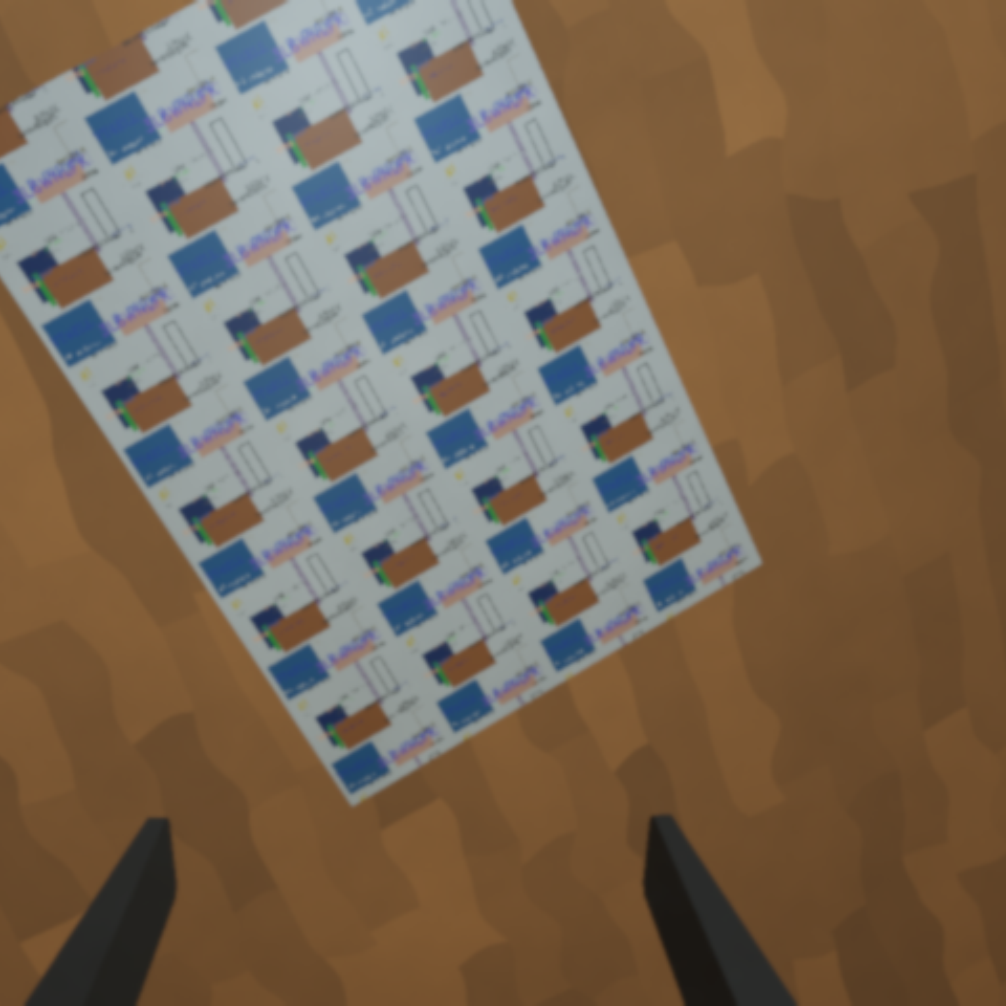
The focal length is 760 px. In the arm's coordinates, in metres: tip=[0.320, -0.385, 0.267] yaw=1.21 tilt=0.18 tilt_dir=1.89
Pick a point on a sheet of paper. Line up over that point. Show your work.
Sheet of paper: at (361, 353)
Going straight down, the gripper lands at: (343, 554)
Gap right in the image ≈ 0.008 m
Gap up in the image ≈ 0.080 m
Image right, in the arm's axes = (cos(yaw), sin(yaw)) = (cos(1.21), sin(1.21)) = (0.353, 0.936)
Image up, in the arm's axes = (-sin(yaw), cos(yaw)) = (-0.936, 0.353)
Move = gap right * image right + gap up * image up = 0.008 * (0.353, 0.936) + 0.080 * (-0.936, 0.353) = (-0.072, 0.036) m
New position = tip + move = (0.320, -0.385) + (-0.072, 0.036) = (0.248, -0.349) m
Distance to move = sqrt((-0.072)^2 + 0.036^2) = 0.080 m
Lined up already (within 0.02 m)? 0.080 >= 0.02, so no
